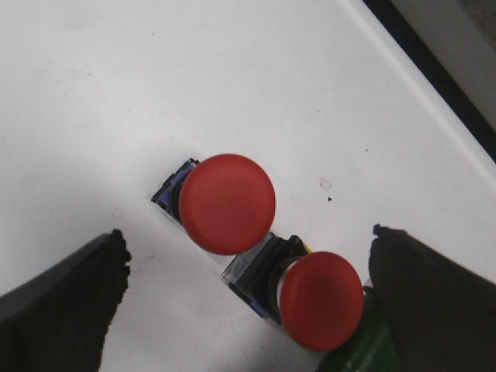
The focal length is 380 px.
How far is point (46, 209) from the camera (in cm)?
18.9
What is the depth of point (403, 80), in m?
0.277
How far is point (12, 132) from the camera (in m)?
0.187
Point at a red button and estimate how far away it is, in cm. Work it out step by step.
Position in the image: (228, 195)
Opposite edges: (227, 154), (227, 254)
Size in pixels = 254 - 154 = 100 px
True size ≈ 3.8 cm
Distance = focal length · true size / size in pixels = 380 · 3.8 / 100 = 14.4 cm
